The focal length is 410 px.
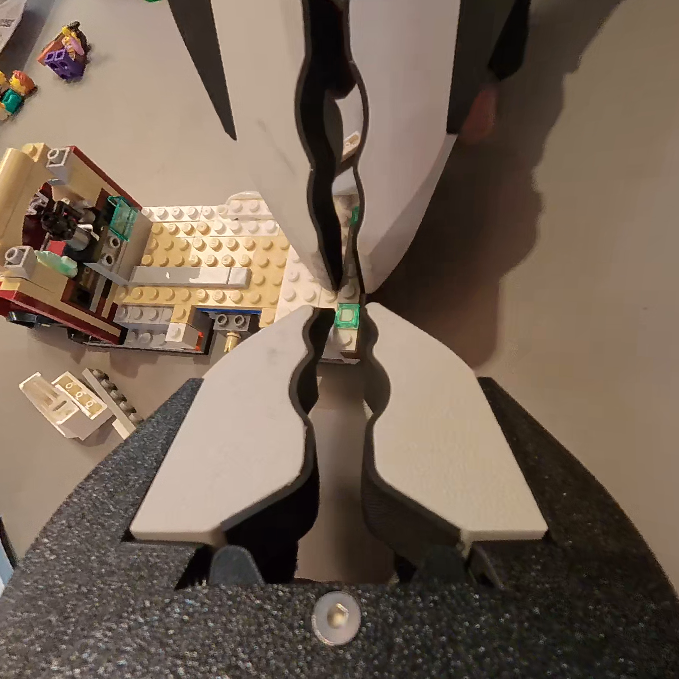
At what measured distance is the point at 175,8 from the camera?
0.11 meters

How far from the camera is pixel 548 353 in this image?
0.14 meters

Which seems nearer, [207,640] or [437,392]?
[207,640]

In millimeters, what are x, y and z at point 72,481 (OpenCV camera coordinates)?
(-116, 62, 176)

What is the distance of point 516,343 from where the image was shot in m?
0.15

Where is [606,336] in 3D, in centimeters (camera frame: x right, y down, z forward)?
(9.3, -0.1, 14.2)

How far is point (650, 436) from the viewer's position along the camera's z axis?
12.9 cm

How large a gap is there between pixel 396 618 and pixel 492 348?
117 mm

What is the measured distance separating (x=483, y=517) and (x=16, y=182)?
0.17 meters

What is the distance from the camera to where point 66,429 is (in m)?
0.16

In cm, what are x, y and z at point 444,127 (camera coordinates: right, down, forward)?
(2.7, -5.5, 10.5)

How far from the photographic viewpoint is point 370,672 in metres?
0.04

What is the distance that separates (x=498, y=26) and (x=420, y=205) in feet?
0.14

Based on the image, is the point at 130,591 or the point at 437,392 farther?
the point at 437,392

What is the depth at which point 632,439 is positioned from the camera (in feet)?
0.43

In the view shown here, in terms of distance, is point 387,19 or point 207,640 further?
point 387,19

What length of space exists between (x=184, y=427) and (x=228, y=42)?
10.2 centimetres

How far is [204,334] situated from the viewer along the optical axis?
0.18 meters

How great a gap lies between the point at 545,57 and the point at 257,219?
0.15 meters

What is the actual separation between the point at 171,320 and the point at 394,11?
0.13 metres

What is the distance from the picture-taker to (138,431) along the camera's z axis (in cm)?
8.1
